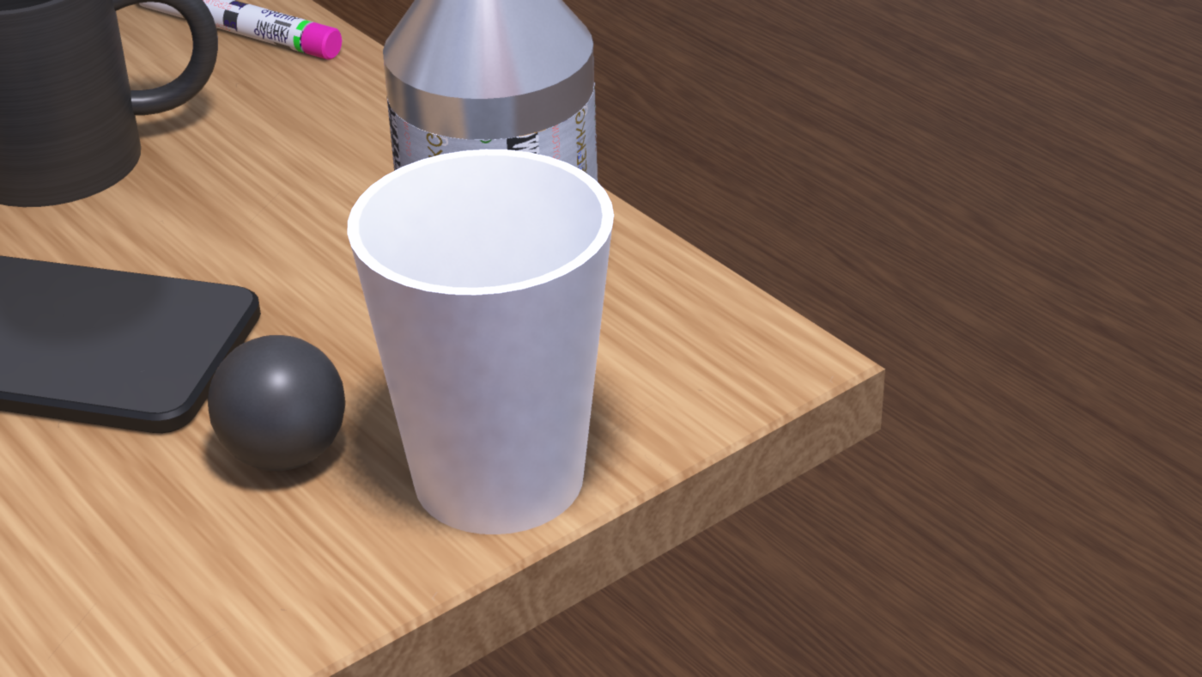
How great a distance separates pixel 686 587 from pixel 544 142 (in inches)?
47.08

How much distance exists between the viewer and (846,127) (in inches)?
95.84

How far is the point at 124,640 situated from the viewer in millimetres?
576

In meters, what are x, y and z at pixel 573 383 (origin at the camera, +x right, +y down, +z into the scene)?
(-0.008, 0.013, 0.582)

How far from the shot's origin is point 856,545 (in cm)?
182.9

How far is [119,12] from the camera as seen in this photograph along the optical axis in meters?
0.897

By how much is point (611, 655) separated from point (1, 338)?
1.097 m

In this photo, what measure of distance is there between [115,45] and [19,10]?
4.7 cm

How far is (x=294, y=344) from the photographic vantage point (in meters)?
0.621

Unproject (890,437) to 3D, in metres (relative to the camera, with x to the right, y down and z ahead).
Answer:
(0.283, 0.097, 1.953)

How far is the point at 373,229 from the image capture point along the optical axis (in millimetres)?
586

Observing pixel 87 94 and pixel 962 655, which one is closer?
pixel 87 94

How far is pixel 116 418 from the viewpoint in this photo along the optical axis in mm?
651

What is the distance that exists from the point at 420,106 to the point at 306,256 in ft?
0.415

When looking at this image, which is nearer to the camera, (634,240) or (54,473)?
(54,473)

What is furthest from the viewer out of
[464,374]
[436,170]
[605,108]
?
[605,108]

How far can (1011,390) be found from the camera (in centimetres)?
200.9

